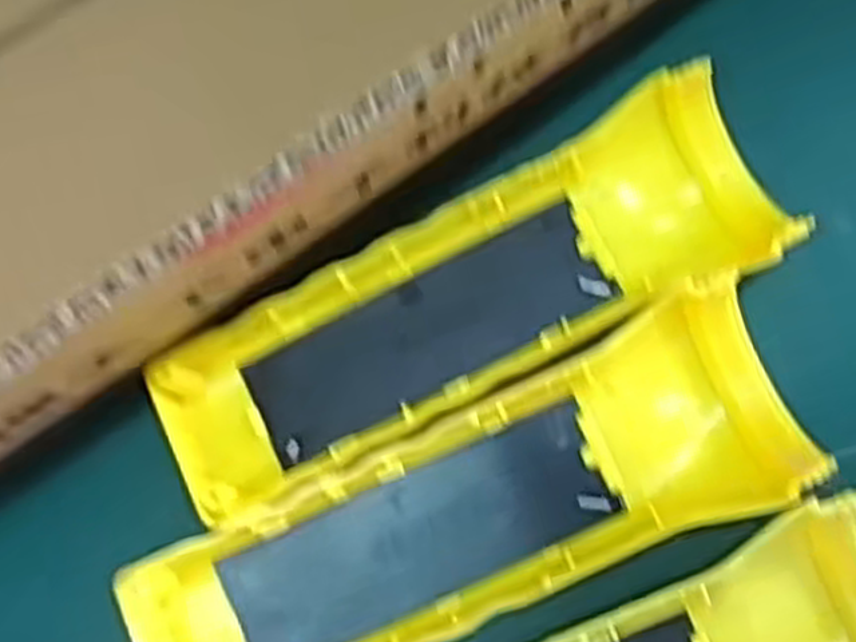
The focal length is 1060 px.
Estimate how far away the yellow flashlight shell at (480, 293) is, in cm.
25.4
